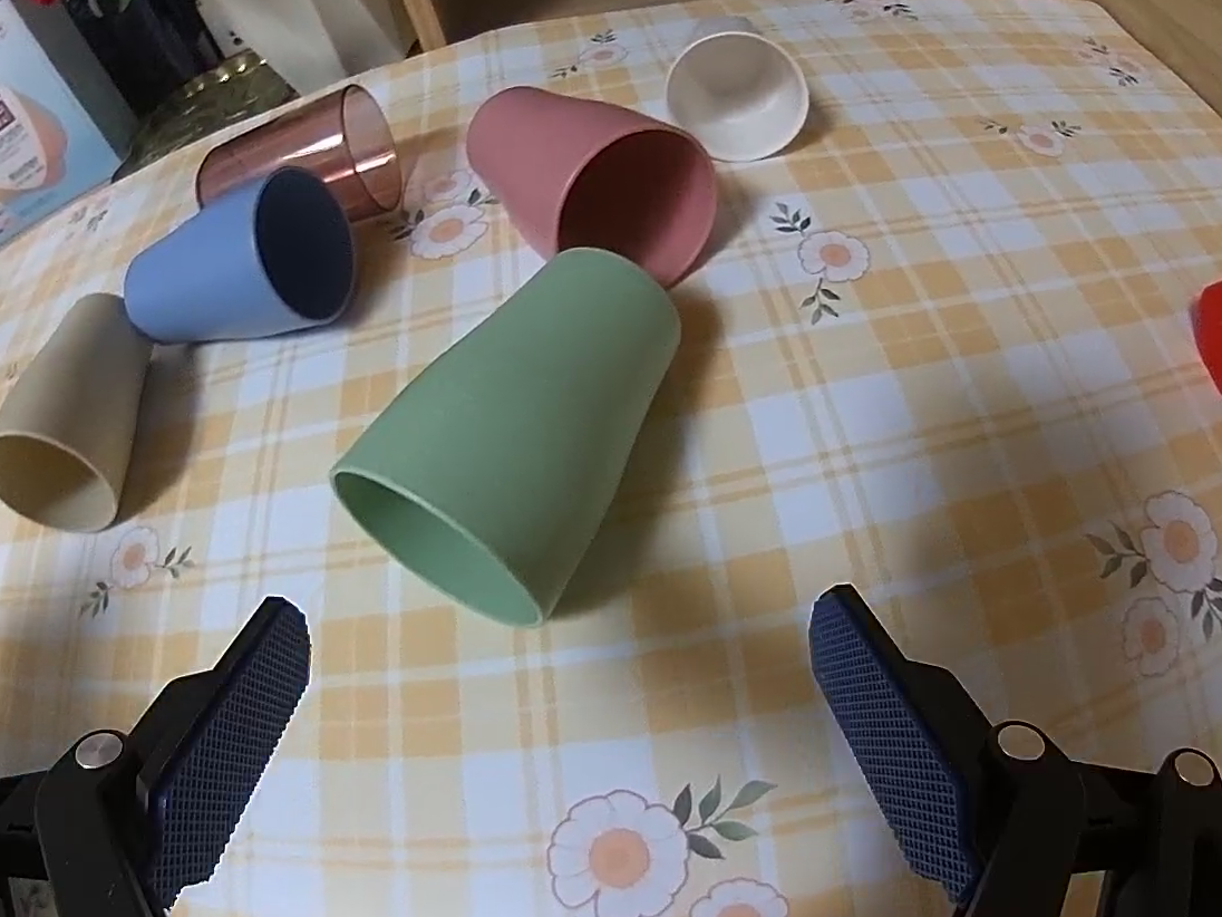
From the pink cup at <554, 150>, which vertical direction in the image leads to the green cup at <486, 476>? Say up or down.
down
In this photo, which way must the beige cup at <59, 442> travel vertically to reach the pink cup at <554, 150>: up or down?
up
In the wrist camera image, does the green cup at <486, 476> need to be moved right or left to be at the beige cup at <59, 442>?
left
Is the green cup at <486, 476> narrow enough relative to a 35 millimetres gripper opening?
no
